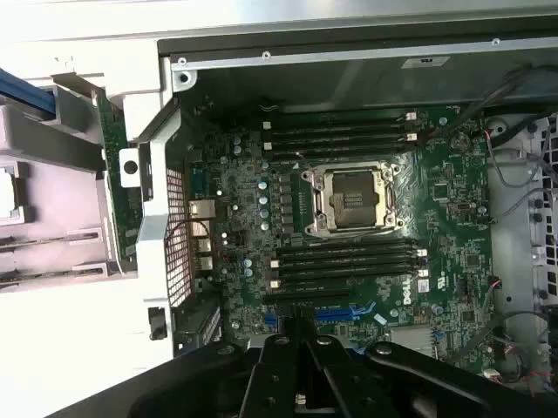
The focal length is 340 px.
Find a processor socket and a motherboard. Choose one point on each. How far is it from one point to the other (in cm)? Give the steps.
Processor socket: pixel (353, 202), depth ~ 35.2 cm
Motherboard: pixel (340, 215), depth ~ 35.2 cm
Gap in the image plane ~ 1.9 cm
Depth gap = 35.2 - 35.2 = 0.0 cm
Total distance = sqrt(gap in the image plane**2 + depth gap**2) = sqrt(1.9**2 + 0.0**2) = 1.9 cm
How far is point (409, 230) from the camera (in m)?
0.356
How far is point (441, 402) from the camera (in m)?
0.085
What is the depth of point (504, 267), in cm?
36.1
